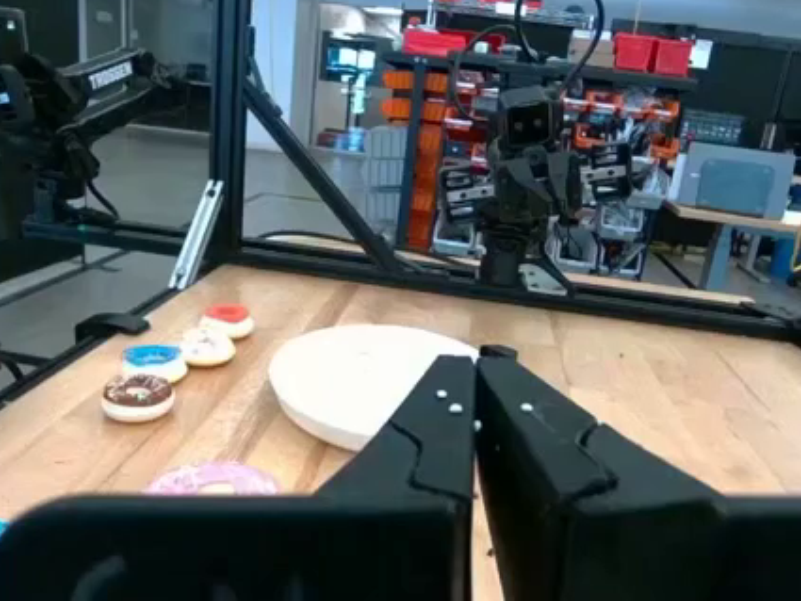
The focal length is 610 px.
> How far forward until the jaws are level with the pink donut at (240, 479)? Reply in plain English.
For the fingertips to be even with the pink donut at (240, 479), the arm must advance 17.9 centimeters.
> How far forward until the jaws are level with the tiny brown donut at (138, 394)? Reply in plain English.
For the fingertips to be even with the tiny brown donut at (138, 394), the arm must advance 27.9 centimeters.
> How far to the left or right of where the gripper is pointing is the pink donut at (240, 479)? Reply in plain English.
In the left-right direction, the pink donut at (240, 479) is displaced from the claw by 10.7 centimeters to the left.
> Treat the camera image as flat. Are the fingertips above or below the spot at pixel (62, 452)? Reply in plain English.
The fingertips appear above the spot at pixel (62, 452) in the camera image.
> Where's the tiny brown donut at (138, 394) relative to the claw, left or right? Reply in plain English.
The side of the gripper that the tiny brown donut at (138, 394) is on is the left.
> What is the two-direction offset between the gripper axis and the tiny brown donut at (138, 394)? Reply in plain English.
The in-plane displacement from the gripper axis to the tiny brown donut at (138, 394) amounts to 20.9 centimeters to the left and 18.4 centimeters down.
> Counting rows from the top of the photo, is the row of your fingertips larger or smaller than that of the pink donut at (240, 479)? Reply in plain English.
The row number is smaller for the fingertips.
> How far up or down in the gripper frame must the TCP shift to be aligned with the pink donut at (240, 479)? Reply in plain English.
The gripper's vertical error to the pink donut at (240, 479), expressed in its own frame, is 17.5 centimeters down.
